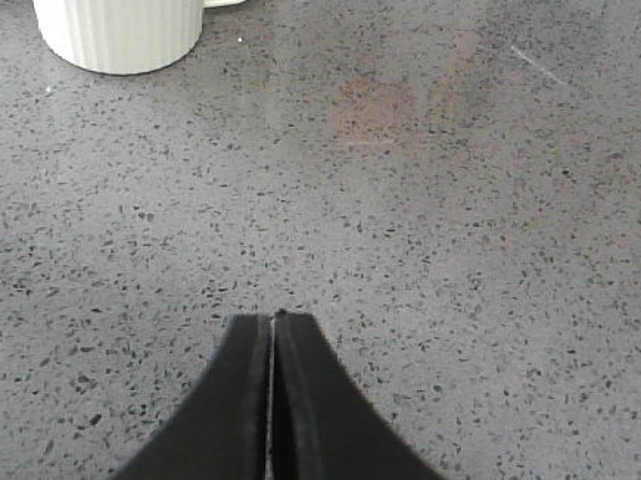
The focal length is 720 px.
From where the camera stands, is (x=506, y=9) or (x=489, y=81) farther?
(x=506, y=9)

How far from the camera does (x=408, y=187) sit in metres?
0.308

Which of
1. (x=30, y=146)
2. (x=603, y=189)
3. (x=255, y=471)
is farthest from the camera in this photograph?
(x=603, y=189)

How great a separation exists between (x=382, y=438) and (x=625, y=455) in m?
0.199

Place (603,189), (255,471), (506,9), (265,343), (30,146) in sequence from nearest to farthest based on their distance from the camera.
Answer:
(255,471)
(265,343)
(30,146)
(603,189)
(506,9)

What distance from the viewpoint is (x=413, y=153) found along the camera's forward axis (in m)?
0.320

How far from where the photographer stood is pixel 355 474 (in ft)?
0.238

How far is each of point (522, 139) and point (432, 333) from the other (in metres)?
0.119

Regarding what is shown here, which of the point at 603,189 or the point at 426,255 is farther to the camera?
the point at 603,189

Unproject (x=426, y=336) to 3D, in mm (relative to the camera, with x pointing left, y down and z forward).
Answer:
(-37, 34, 265)

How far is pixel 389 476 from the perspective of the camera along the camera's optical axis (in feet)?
0.238

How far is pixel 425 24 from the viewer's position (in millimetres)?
379

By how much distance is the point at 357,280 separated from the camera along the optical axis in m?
0.275

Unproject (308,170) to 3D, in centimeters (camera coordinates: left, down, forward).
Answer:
(0.5, -2.9, 30.4)

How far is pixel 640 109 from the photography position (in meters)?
0.363

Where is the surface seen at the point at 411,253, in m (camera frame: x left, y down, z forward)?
(-0.035, 0.005, 0.286)

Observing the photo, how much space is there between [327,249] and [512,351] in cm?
7.5

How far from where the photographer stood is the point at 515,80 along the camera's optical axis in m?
0.363

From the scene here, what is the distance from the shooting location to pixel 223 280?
26.5 cm

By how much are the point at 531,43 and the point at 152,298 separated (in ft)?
0.803

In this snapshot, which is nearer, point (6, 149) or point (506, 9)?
point (6, 149)

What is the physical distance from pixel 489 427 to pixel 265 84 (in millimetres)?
176

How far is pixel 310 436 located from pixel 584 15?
38.6 centimetres
